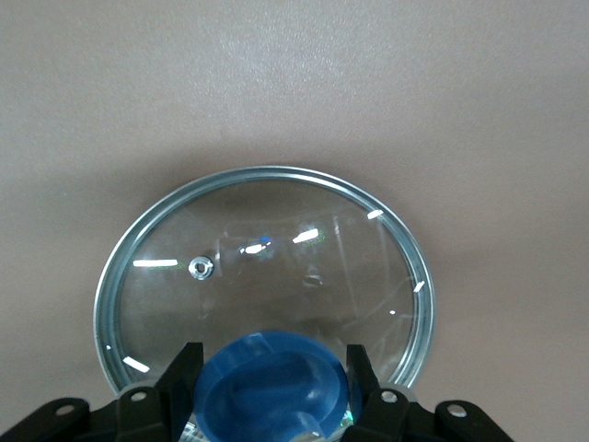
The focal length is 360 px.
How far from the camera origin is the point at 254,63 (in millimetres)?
153

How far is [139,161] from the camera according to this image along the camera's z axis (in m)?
0.159

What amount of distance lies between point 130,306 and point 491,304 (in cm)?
19.2

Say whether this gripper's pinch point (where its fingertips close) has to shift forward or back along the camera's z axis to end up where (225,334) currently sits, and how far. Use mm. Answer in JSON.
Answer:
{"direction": "forward", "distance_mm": 23}

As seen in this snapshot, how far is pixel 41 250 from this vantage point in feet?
0.544

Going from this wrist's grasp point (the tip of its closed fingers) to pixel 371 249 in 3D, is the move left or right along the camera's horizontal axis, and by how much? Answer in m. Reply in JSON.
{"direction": "right", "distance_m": 0.047}

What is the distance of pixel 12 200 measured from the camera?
159 millimetres

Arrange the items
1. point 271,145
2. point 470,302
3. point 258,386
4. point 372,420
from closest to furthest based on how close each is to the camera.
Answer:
point 372,420 → point 258,386 → point 271,145 → point 470,302

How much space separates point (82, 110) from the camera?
15.1cm

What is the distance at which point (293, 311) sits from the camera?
0.611 ft

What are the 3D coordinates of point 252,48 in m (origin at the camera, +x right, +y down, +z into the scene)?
(-0.019, -0.075, 0.151)

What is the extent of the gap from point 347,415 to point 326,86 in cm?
14.5

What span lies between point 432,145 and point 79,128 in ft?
0.522

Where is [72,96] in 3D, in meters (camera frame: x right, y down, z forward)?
(-0.095, -0.054, 0.149)

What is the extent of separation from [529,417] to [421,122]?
0.648 feet

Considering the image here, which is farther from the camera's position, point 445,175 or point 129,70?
point 445,175

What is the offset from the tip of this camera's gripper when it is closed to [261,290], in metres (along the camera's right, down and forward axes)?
(-0.008, -0.029, 0.017)

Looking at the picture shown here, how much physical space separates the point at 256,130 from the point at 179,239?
2.45 inches

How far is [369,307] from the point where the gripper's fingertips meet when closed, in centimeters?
5.7

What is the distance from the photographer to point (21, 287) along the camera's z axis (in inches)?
6.69

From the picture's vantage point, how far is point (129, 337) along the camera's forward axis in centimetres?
18.1

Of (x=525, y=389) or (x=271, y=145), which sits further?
(x=525, y=389)

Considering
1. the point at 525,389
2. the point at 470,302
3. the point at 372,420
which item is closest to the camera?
the point at 372,420

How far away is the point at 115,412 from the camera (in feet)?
0.359

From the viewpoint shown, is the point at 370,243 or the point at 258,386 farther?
the point at 370,243

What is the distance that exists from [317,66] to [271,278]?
10.1 centimetres

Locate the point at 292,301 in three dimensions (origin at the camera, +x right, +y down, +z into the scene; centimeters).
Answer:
(-0.3, 3.9, 18.4)
